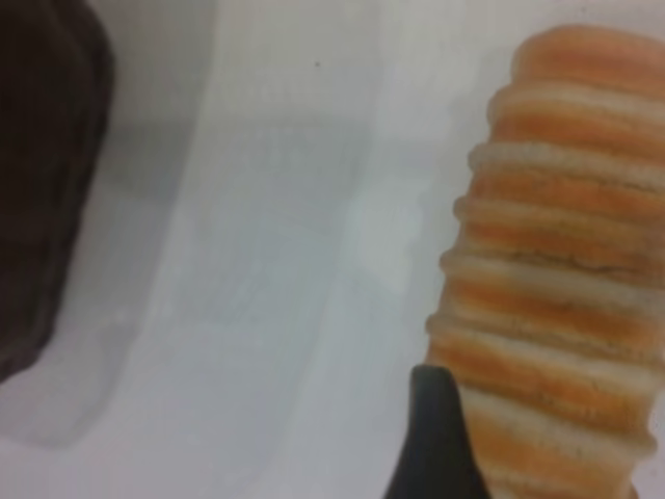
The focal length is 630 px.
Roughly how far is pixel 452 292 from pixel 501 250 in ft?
0.06

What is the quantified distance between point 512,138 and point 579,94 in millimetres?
19

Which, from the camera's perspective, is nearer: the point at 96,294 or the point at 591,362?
the point at 591,362

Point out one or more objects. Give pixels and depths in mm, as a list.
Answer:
- bread (560, 280): 158 mm

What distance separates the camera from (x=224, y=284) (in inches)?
9.15

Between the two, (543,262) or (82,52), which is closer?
(543,262)

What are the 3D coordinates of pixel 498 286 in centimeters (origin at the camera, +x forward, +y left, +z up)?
(16.3, -4.4, -0.8)

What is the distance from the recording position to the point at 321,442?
0.22m

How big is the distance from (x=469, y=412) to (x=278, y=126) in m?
0.13

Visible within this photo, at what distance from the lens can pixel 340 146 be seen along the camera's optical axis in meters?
0.23

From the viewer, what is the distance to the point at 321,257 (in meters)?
0.22

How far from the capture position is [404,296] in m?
0.21

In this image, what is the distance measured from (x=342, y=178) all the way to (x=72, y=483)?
153 millimetres

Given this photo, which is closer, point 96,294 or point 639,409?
point 639,409

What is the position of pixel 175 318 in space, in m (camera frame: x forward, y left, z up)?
(0.236, 0.057, -0.024)

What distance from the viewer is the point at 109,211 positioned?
0.25 m

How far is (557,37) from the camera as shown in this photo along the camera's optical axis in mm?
170

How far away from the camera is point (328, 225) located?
0.23 m
